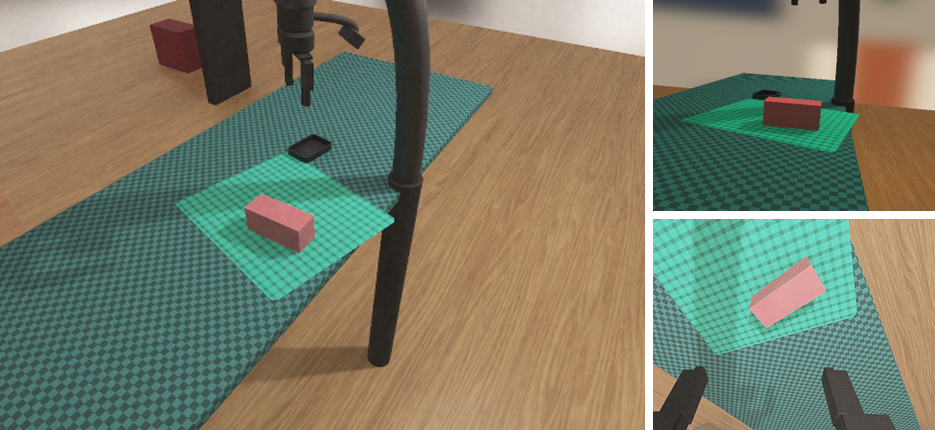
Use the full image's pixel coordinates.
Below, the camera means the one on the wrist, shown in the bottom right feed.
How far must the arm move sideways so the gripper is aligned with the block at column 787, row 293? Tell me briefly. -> Roughly 3 cm to the right.
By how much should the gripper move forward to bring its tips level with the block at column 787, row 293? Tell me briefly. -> Close to 25 cm.
